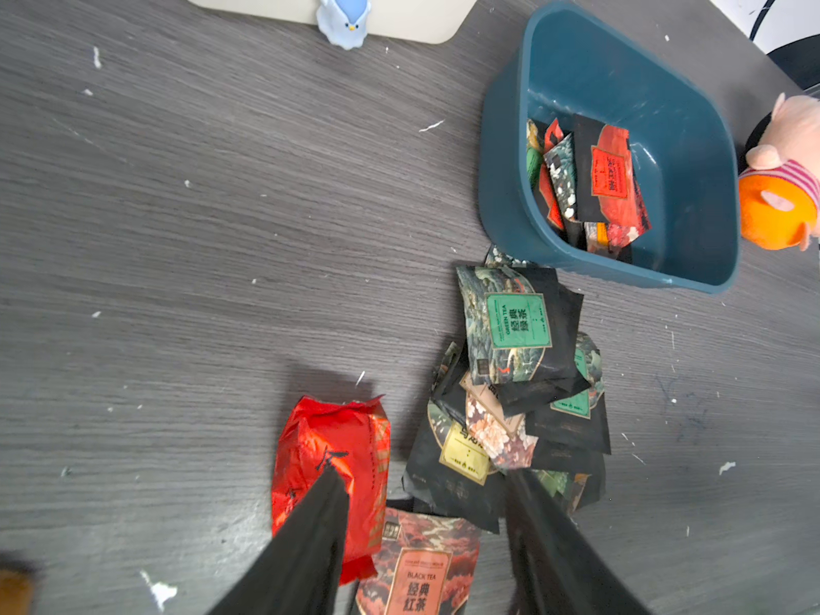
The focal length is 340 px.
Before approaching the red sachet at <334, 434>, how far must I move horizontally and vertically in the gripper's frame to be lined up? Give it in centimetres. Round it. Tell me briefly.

It's 4 cm to the left and 5 cm down.

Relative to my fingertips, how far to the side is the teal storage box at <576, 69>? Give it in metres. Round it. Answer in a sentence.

I need to move sideways to line up with the teal storage box at <576, 69>, and the move is 0.13 m to the right.

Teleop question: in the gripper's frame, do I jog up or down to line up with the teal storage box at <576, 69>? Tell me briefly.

Shift up.

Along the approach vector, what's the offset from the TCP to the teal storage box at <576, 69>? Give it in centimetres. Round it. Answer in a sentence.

The axial distance from the jaws to the teal storage box at <576, 69> is 26 cm.

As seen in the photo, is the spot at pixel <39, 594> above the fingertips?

No.

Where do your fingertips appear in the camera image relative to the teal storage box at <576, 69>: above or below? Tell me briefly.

In the camera image, the fingertips are below the teal storage box at <576, 69>.

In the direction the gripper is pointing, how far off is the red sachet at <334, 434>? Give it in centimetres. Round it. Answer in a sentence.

For the fingertips to be even with the red sachet at <334, 434>, the arm must advance 6 cm.

